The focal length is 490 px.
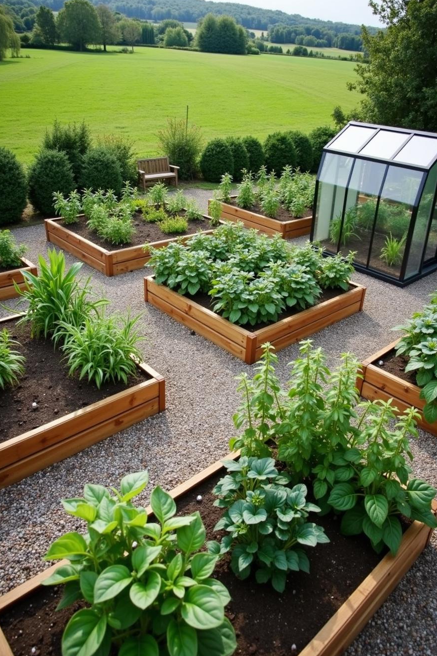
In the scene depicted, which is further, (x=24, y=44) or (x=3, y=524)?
(x=24, y=44)

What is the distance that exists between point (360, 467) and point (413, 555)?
74cm

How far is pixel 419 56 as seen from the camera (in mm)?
12095

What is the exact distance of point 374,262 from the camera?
27.0 feet

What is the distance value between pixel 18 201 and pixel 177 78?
3264 cm

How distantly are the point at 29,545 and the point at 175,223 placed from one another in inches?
247

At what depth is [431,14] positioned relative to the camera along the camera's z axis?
38.2ft

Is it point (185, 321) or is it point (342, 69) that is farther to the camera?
point (342, 69)

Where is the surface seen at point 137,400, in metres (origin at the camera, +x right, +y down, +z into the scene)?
(-0.77, 0.69, 4.65)

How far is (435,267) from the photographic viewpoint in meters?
8.57

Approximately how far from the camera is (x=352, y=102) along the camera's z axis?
36033 millimetres

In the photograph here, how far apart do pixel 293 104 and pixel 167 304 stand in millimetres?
30442

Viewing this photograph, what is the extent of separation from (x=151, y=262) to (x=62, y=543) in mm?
4989

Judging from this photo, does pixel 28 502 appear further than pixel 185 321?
No

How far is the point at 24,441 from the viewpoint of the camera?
13.0 ft

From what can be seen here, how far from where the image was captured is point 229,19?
59.8m

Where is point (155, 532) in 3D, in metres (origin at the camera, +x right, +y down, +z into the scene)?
(-0.30, 0.97, 2.33)

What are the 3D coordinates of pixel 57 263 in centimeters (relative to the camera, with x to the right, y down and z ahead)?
(-172, -69, 521)

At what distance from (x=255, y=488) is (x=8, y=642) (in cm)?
155

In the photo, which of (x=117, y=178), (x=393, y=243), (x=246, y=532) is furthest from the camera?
(x=117, y=178)

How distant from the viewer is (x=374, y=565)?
121 inches

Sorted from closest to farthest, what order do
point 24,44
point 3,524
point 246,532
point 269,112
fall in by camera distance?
point 246,532 < point 3,524 < point 269,112 < point 24,44

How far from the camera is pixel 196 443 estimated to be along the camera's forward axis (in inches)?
177
